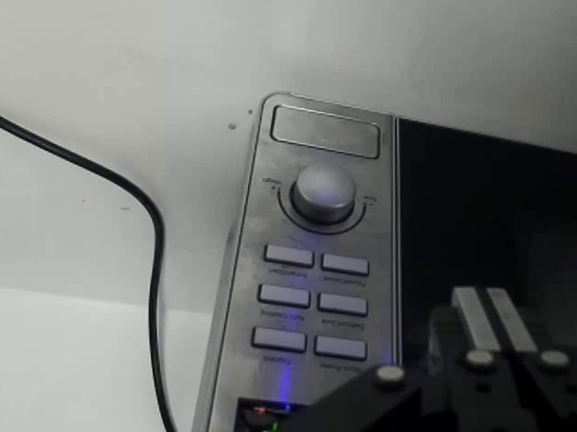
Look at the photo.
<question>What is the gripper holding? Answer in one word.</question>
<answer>Nothing</answer>
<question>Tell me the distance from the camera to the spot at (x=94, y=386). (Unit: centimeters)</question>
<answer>about 55.7 cm</answer>
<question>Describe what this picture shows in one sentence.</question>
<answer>A microwave-like appliance with a silver control panel, a round knob and six buttons appears upside down against a pale surface, with a black cable to its left and part of a dark gripper at the lower right.</answer>
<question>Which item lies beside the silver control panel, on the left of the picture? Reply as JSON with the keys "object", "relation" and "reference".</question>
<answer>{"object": "black cable", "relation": "next to", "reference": "silver control panel"}</answer>
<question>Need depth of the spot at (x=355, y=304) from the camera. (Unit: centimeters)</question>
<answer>about 28.2 cm</answer>
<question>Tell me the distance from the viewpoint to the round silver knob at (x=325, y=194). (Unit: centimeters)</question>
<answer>about 30.6 cm</answer>
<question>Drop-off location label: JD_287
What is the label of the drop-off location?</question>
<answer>JD_287</answer>
